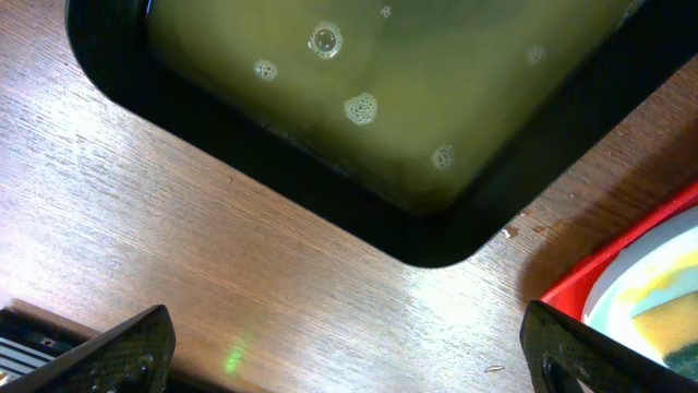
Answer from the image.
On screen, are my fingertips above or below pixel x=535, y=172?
Below

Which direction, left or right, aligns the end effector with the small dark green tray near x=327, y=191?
left

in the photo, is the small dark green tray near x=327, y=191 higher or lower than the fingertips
Higher

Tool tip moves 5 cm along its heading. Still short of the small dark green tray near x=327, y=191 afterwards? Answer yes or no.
Yes

